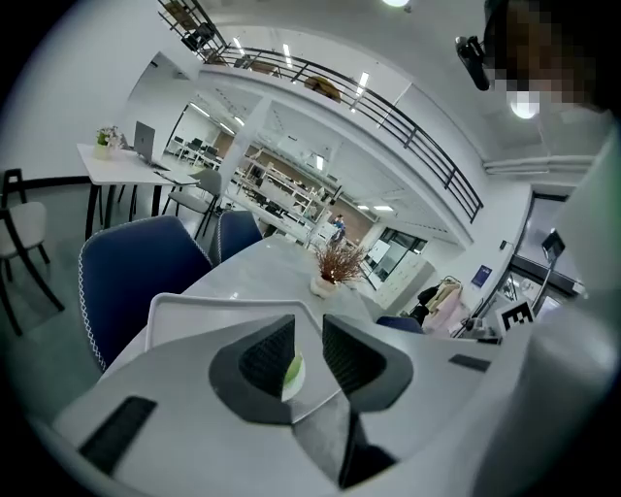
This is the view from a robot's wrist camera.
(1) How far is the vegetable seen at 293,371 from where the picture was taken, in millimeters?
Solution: 213 mm
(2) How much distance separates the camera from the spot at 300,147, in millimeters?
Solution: 2329 mm
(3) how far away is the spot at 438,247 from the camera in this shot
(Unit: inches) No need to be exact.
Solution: 139 in
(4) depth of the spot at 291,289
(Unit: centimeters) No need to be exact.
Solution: 53 cm
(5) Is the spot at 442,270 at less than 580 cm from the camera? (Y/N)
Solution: Y
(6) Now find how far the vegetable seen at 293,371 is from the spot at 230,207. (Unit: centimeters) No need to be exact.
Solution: 360 cm
